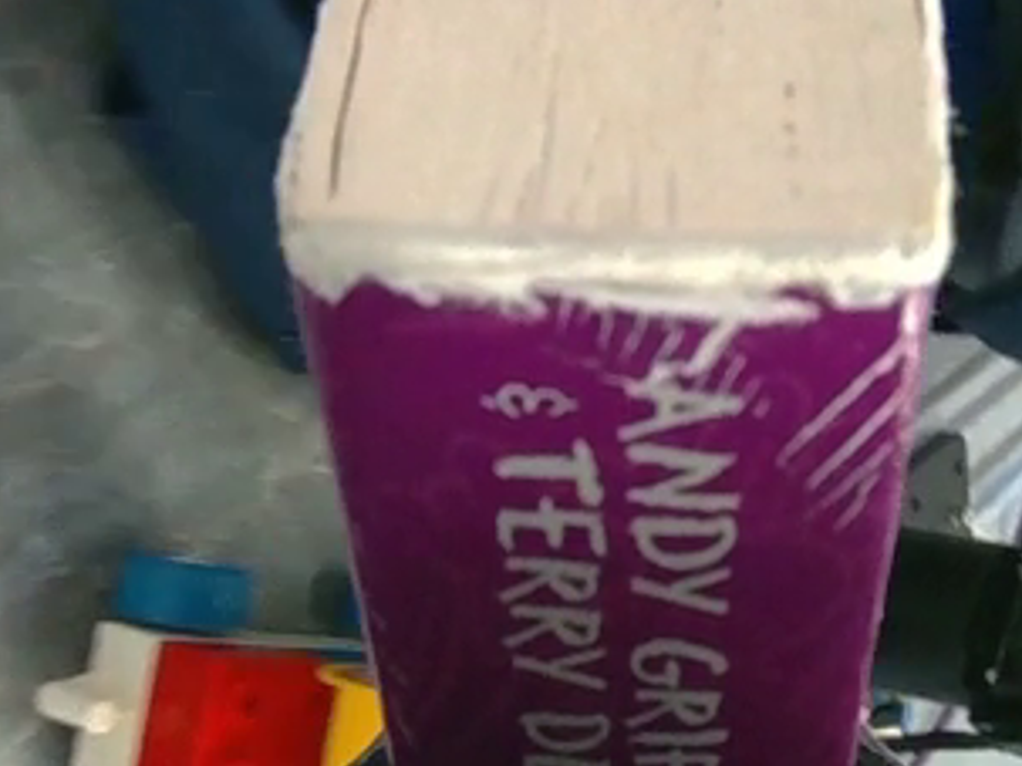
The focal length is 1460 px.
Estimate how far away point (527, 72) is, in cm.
6.1
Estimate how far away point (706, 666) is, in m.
0.071
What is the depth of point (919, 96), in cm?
6.1
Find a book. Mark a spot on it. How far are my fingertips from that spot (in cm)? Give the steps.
Where the fingertips would meet: at (635, 663), depth: about 14.9 cm
Book: at (615, 153), depth: about 5.8 cm
Ahead = object depth - fingertip depth = 5.8 - 14.9 = -9.1 cm
Right of the fingertips: about 0.0 cm
Down from the fingertips: about -3.2 cm
Distance = sqrt(ahead^2 + right^2 + down^2) = sqrt((-9.1)^2 + 0.0^2 + (-3.2)^2) = 9.6 cm
